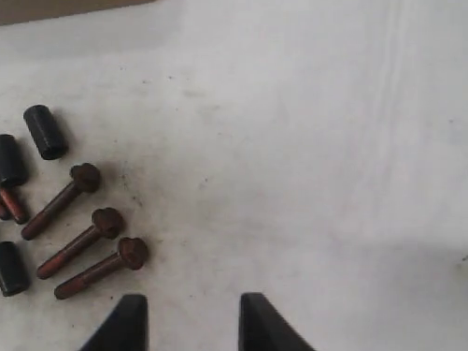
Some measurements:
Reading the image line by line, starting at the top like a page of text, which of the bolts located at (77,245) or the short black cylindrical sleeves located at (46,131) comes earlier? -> the short black cylindrical sleeves
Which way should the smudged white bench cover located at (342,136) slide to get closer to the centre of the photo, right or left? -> left
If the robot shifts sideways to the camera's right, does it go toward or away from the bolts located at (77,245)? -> away from
